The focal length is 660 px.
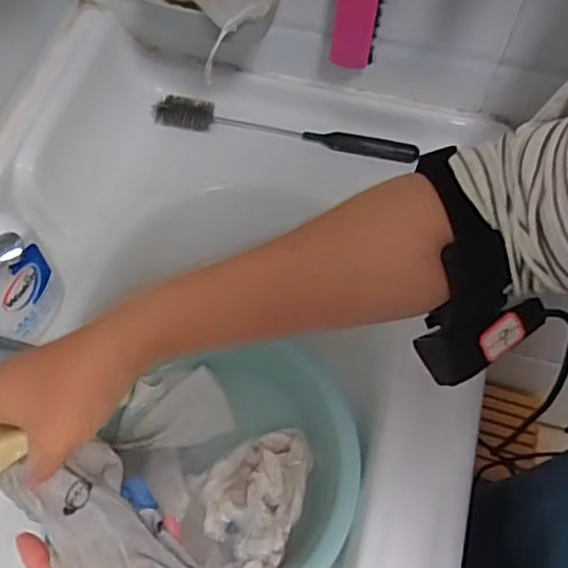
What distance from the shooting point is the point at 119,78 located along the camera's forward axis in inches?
27.97

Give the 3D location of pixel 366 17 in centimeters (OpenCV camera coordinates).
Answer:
(7.7, -25.3, 62.3)

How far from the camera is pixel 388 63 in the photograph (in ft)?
2.198

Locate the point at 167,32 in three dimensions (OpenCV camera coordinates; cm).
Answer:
(-12.8, -27.5, 70.6)

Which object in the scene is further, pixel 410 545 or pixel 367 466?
pixel 367 466

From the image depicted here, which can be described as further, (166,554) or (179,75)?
(179,75)

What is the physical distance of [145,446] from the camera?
631 millimetres

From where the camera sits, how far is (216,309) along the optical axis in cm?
34.0

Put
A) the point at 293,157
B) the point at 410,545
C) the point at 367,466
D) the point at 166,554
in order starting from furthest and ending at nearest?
the point at 293,157 > the point at 367,466 > the point at 410,545 > the point at 166,554

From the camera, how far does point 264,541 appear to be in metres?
0.591

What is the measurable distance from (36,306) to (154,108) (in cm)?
26.8

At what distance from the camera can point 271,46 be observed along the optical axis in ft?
2.309

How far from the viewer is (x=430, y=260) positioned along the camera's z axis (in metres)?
0.344

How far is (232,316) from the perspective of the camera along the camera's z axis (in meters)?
0.344

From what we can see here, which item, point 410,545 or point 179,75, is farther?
point 179,75

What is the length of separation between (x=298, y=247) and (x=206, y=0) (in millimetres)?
294

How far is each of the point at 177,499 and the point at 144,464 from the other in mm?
47

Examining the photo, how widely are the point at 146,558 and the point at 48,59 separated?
0.513 meters

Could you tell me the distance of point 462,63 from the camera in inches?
26.21

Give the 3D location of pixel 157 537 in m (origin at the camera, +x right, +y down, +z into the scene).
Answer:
(-0.073, 0.146, 0.382)

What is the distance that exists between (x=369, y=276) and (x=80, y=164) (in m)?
0.419

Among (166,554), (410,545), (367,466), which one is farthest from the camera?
(367,466)

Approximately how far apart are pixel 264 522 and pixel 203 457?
0.091m
